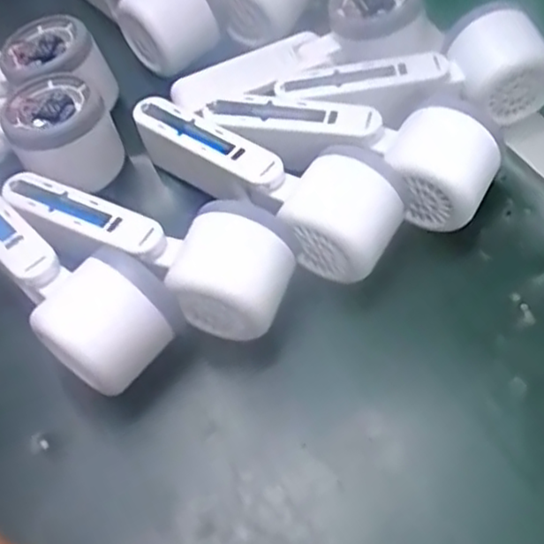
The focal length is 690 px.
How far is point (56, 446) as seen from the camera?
0.350 m

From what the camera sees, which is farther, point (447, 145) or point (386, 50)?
point (386, 50)

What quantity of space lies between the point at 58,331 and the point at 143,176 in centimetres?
12.7

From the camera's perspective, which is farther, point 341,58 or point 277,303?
point 341,58

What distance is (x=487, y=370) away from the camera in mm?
355

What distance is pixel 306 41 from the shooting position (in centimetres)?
43.7

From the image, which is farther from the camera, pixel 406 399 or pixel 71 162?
pixel 71 162

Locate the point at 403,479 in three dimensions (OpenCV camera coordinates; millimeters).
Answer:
(62, 98, 326)

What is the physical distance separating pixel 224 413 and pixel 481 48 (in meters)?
0.255

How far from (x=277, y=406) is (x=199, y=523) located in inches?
2.59

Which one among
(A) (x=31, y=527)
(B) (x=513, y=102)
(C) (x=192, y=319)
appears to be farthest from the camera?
(B) (x=513, y=102)

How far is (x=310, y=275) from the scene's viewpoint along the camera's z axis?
378 millimetres

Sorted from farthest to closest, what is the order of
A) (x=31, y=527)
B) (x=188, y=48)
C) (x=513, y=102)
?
(x=188, y=48) > (x=513, y=102) > (x=31, y=527)

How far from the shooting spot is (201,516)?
1.075ft

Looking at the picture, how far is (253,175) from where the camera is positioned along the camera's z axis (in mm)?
374

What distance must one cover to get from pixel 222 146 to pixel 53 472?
19.1cm

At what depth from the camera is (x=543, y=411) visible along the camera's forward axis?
0.340 meters

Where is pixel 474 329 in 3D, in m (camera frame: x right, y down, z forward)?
(0.108, 0.031, 0.367)

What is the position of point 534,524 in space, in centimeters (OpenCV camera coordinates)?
(12.1, 11.6, 31.3)

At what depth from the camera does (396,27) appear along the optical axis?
0.411 meters

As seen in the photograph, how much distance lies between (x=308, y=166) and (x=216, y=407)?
0.451ft

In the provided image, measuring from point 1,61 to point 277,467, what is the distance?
11.77 inches

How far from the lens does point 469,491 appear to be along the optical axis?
0.323 metres
